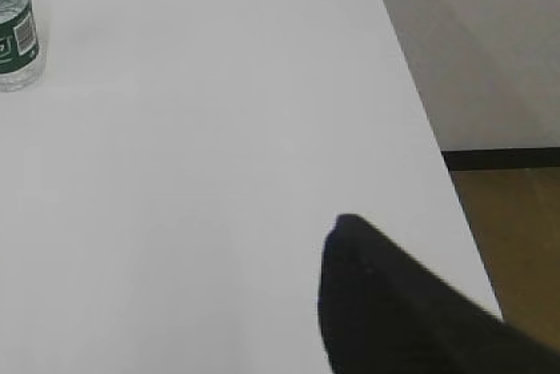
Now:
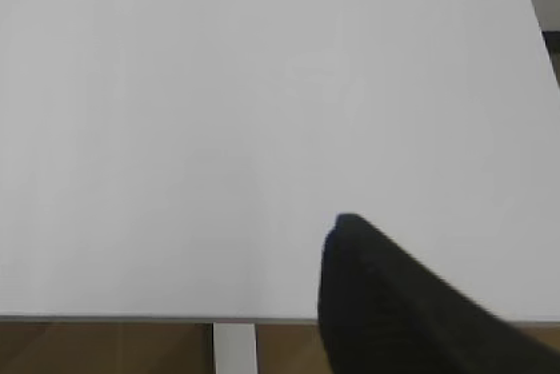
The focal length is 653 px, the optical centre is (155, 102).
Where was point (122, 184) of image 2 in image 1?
[125, 306]
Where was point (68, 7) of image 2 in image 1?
[69, 158]
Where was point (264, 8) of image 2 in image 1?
[232, 145]
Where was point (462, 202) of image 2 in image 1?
hidden
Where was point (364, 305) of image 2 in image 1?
on the gripper
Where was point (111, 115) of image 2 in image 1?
[111, 247]
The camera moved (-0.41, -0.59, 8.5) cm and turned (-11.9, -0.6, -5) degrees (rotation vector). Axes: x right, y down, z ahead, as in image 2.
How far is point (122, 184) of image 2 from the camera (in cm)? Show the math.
Match in image 1: (125, 306)
Lens distortion: small
Corrected for the turn = (125, 306) rotated by (11.9, 0.6, 5) degrees = (122, 161)
Shift in y = 161 - 184 = -23 px
Pixels from centre = 161 - 102 = 59 px
Depth = (focal length * move down - pixels from centre * move ahead) / shift = (653 * (-0.59) - 59 * 8.5) / (-23) = (-385.27 - 501.5) / (-23) = -886.77 / (-23) = 38.6 cm
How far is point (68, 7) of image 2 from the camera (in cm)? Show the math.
Match in image 1: (69, 158)
Lens distortion: small
Corrected for the turn = (69, 158) rotated by (11.9, 0.6, 5) degrees = (77, 15)
Shift in x = 77 - 68 = 9 px, too small to triangulate
Depth by eye: about 44.1 cm
